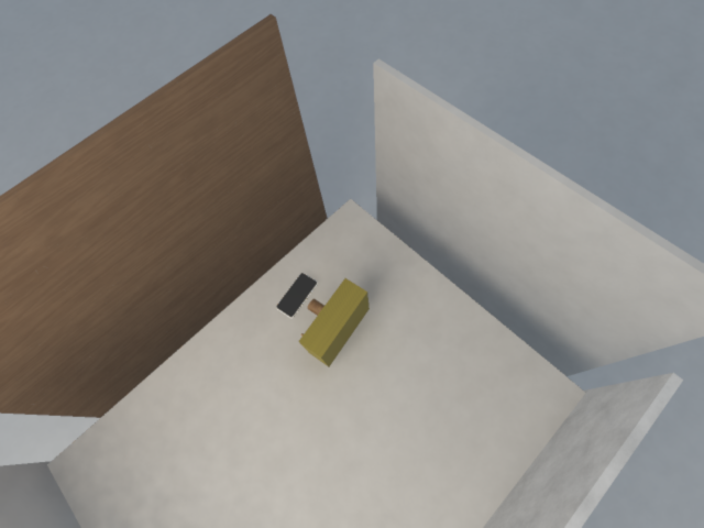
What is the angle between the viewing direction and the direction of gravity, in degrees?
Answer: Approx. 24 degrees
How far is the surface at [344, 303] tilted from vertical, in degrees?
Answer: Approx. 90 degrees
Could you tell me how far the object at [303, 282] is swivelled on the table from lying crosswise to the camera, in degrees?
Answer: Approx. 56 degrees
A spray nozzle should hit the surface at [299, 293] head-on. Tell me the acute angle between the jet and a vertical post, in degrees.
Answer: Approx. 0 degrees
